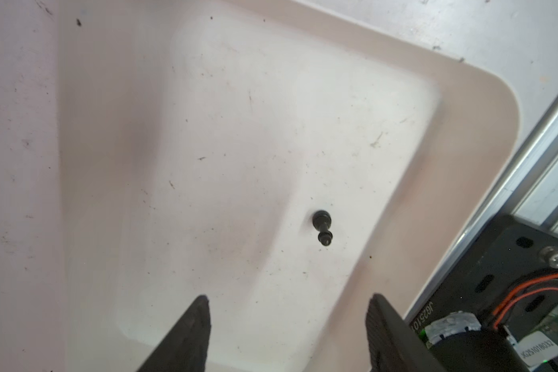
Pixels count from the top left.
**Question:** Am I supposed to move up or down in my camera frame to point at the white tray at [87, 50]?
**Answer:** Up.

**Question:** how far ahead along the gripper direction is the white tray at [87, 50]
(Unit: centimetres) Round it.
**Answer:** About 6 cm.

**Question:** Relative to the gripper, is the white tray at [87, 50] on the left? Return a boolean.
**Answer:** True

